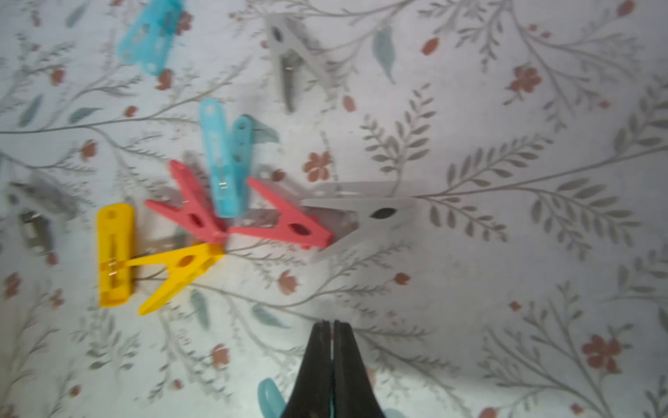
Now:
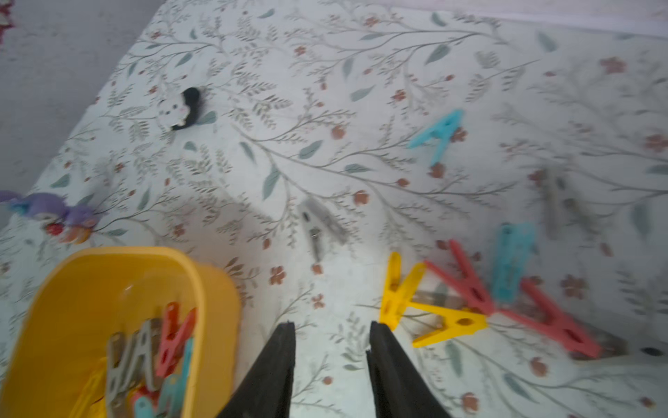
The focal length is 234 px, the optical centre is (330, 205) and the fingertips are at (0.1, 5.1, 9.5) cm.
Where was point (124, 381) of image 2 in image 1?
out of view
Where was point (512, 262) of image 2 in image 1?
[219, 161]
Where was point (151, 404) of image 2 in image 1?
out of view
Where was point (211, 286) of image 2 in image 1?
out of view
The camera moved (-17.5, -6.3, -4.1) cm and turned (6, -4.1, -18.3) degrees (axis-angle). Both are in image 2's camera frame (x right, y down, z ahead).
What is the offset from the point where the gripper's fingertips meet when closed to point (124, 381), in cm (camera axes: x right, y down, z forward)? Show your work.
Same point in image 1: out of view, so can't triangulate
Estimated depth ≈ 20.8 cm
Right of the camera ≈ -18.4 cm
Down from the camera ≈ 14.6 cm
Offset = (right, down, depth) − fingertips = (-18.4, 14.6, 20.8) − (0.1, 5.1, 9.5) = (-18.5, 9.5, 11.3) cm
Between the fingers? no
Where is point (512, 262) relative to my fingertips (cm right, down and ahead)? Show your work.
Same point in image 1: (219, 161)
Lens distortion: small
Without the rotation = (219, 161) rotated by (-6, 4.1, 18.3) degrees = (255, 158)
Parallax in x = 255 − 512 = -257 px
Pixels from centre = 255 − 330 = -75 px
Depth = (focal length × move right − pixels from centre × move ahead) ÷ parallax = (234 × (-17.5) − (-75) × (-4.1)) ÷ (-257) = (-4095 − 307.5) ÷ (-257) = -4402.5 ÷ (-257) = 17.1 cm
Right of the camera ≈ 13.3 cm
Down from the camera ≈ 3.9 cm
Offset = (right, down, depth) − fingertips = (13.3, 3.9, 17.1) − (0.1, 5.1, 9.5) = (13.2, -1.2, 7.6) cm
Between the fingers? no
